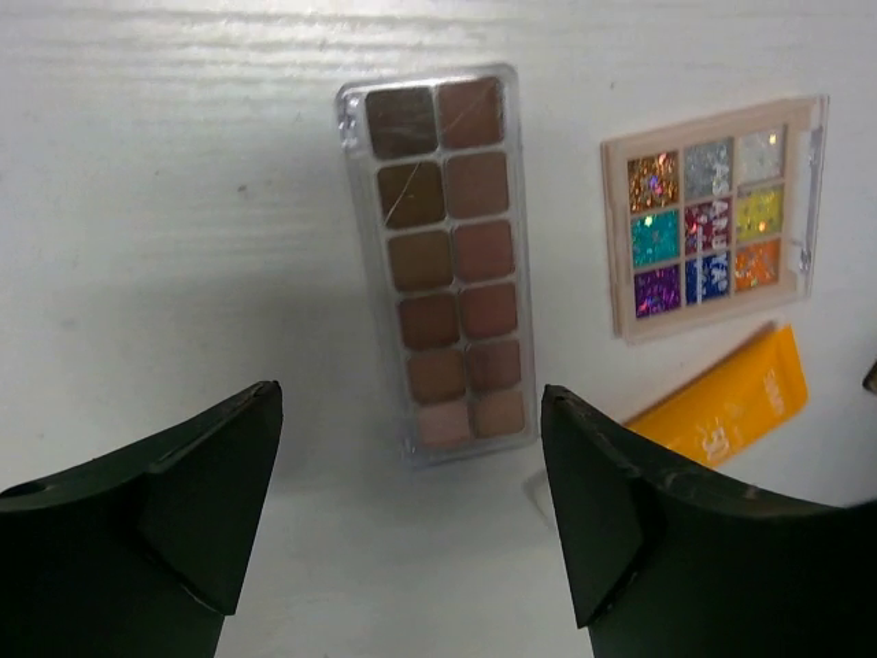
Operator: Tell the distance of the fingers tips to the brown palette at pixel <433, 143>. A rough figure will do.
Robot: Around 0.07m, I'd say.
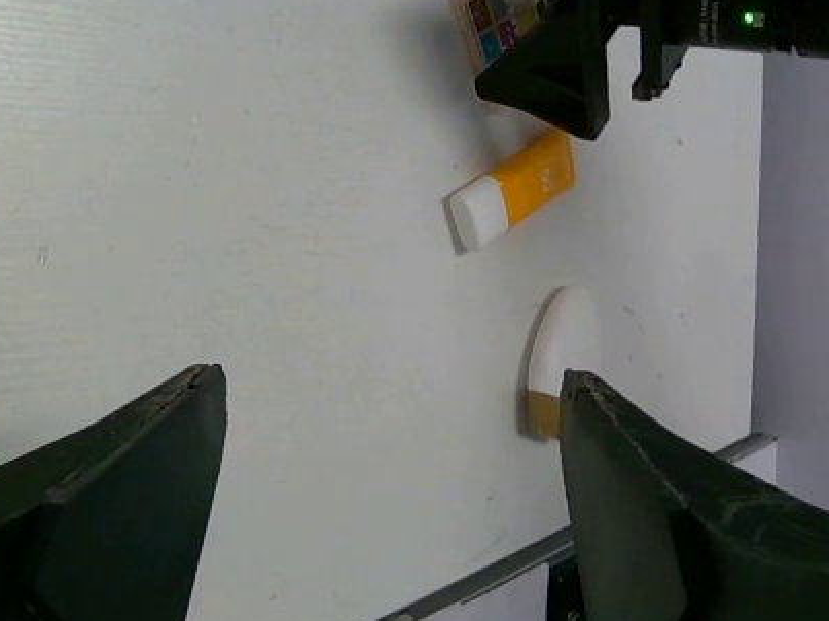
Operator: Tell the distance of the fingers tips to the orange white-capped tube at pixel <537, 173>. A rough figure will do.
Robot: Around 0.34m, I'd say.
